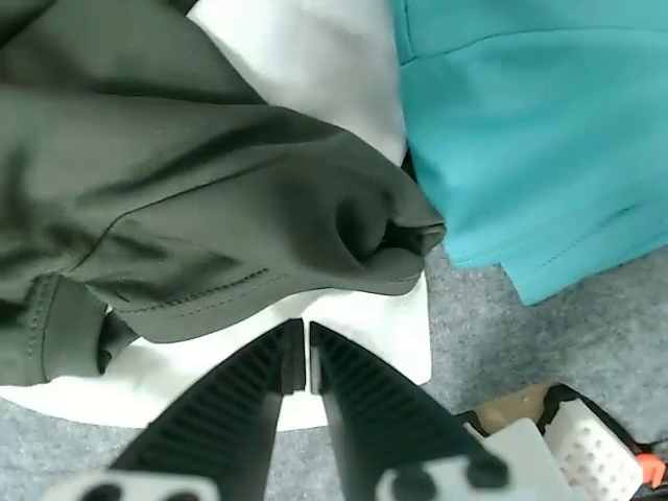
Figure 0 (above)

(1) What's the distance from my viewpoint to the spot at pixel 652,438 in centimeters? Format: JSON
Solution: {"value_cm": 24.9}
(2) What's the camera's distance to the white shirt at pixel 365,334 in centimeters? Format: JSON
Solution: {"value_cm": 19.8}
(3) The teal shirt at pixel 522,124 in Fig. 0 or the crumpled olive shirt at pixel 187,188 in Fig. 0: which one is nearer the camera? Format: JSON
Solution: {"value": "crumpled olive shirt"}
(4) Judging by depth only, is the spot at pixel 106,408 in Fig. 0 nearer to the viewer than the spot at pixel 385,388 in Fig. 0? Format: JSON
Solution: {"value": false}
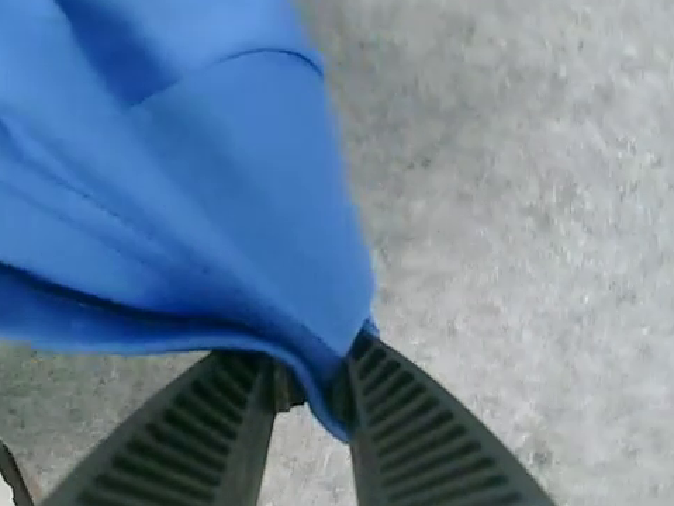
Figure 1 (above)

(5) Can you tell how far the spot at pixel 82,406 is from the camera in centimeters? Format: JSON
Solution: {"value_cm": 25.4}
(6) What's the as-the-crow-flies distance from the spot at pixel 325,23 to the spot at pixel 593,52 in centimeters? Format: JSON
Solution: {"value_cm": 14.0}
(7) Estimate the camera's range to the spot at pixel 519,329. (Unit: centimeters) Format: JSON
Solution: {"value_cm": 32.3}
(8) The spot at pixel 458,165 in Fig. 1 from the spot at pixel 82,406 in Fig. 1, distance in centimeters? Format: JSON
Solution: {"value_cm": 18.9}
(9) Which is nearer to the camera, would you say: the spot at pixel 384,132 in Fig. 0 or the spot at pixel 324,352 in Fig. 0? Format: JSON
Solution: {"value": "spot at pixel 324,352 in Fig. 0"}
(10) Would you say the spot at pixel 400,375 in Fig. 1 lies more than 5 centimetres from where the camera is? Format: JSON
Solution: {"value": true}
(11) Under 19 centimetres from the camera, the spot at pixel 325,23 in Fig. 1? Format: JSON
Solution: {"value": false}
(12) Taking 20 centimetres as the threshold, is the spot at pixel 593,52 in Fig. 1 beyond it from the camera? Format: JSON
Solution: {"value": true}
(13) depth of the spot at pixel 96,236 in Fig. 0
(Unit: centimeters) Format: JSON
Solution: {"value_cm": 15.3}
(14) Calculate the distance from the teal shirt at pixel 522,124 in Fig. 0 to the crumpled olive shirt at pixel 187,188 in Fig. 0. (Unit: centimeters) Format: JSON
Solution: {"value_cm": 11.8}
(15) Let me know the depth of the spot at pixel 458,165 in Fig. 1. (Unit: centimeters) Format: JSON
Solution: {"value_cm": 29.3}
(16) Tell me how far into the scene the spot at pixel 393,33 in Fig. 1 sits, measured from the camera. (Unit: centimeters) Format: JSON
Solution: {"value_cm": 27.1}
